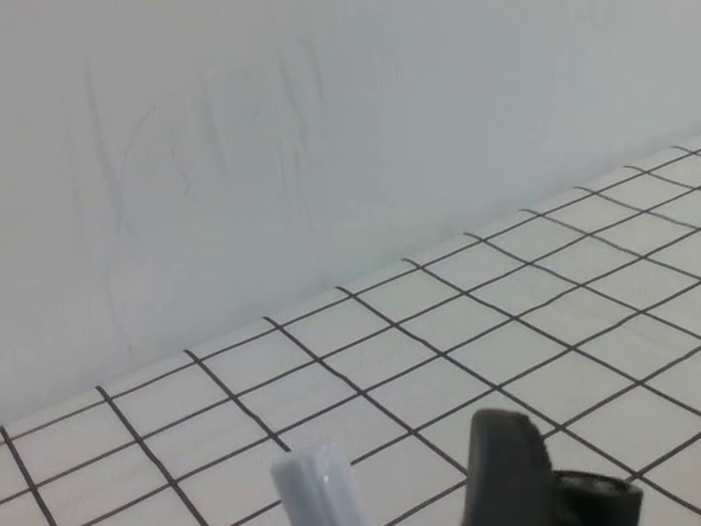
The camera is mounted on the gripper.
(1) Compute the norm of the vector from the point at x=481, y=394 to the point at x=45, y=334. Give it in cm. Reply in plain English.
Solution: Straight-line distance, the point at x=481, y=394 to the point at x=45, y=334: 21.2 cm.
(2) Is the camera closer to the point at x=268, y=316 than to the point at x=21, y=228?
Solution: No
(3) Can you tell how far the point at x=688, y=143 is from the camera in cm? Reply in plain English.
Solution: Seen from the camera, the point at x=688, y=143 lies at a depth of 63.7 cm.
